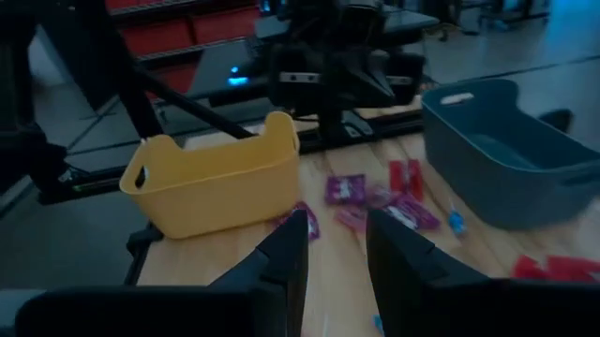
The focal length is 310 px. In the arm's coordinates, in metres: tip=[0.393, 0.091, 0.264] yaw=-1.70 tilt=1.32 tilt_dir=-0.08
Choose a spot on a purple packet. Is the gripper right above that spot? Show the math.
Purple packet: pixel (344, 188)
Going straight down, the gripper lands: below the picture
Error right in the picture ≈ 0.016 m
Error up in the picture ≈ 0.340 m
Picture right, in the arm's axes = (cos(yaw), sin(yaw)) = (cos(-1.70), sin(-1.70)) = (-0.129, -0.992)
Picture up, in the arm's axes = (-sin(yaw), cos(yaw)) = (0.992, -0.129)
Move = error right × picture right + error up × picture up = 0.016 × (-0.129, -0.992) + 0.340 × (0.992, -0.129) = (0.335, -0.060) m
Target = tip + move = (0.393, 0.091) + (0.335, -0.060) = (0.728, 0.031) m
Length of the move = √(0.335² + (-0.060)²) = 0.340 m
Lined up (within 0.02 m)? 0.340 ≥ 0.02, so no
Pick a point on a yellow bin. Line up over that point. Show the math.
Yellow bin: pixel (219, 187)
Going straight down, the gripper lands: below the picture
Error right in the picture ≈ -0.161 m
Error up in the picture ≈ 0.263 m
Picture right, in the arm's axes = (cos(yaw), sin(yaw)) = (cos(-1.70), sin(-1.70)) = (-0.129, -0.992)
Picture up, in the arm's axes = (-sin(yaw), cos(yaw)) = (0.992, -0.129)
Move = error right × picture right + error up × picture up = -0.161 × (-0.129, -0.992) + 0.263 × (0.992, -0.129) = (0.282, 0.126) m
Target = tip + move = (0.393, 0.091) + (0.282, 0.126) = (0.675, 0.217) m
Length of the move = √(0.282² + 0.126²) = 0.309 m
Lined up to begin with (within 0.02 m)? 0.309 ≥ 0.02, so no
